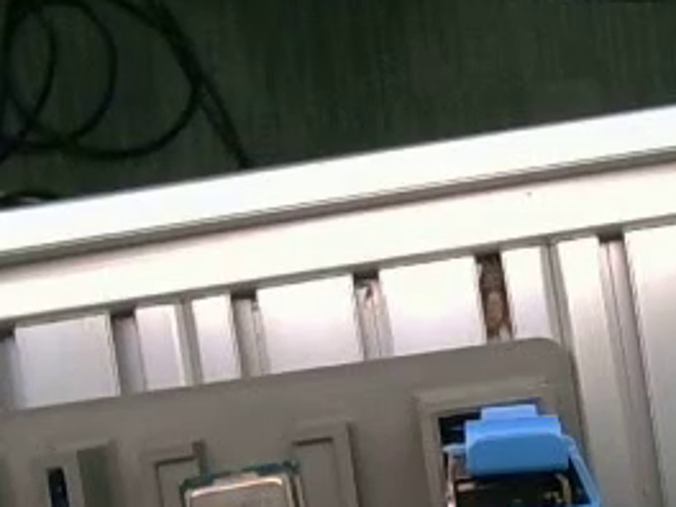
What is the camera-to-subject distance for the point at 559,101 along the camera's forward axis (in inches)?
46.05

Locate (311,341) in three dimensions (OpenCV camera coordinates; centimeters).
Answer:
(-0.8, 2.9, 32.9)

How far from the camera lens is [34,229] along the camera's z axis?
34.5 centimetres

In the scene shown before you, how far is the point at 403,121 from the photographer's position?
3.905 feet

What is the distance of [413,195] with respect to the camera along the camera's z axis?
1.089 ft

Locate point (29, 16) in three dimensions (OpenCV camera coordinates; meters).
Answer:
(-0.350, -0.268, 1.275)

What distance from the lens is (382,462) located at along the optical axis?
12.32 inches

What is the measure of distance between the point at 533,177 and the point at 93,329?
0.492 feet

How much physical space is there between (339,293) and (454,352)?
1.66 inches

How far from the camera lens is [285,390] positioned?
1.053ft

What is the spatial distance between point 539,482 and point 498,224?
0.166 meters

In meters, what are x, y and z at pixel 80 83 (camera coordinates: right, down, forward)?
(-0.291, -0.191, 1.254)

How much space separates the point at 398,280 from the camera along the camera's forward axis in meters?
0.329

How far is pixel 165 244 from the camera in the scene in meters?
0.342

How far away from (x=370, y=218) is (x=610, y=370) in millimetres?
92

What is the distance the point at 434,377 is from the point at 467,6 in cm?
94.7

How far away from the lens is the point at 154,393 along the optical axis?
0.328 m

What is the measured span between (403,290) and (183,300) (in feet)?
0.234
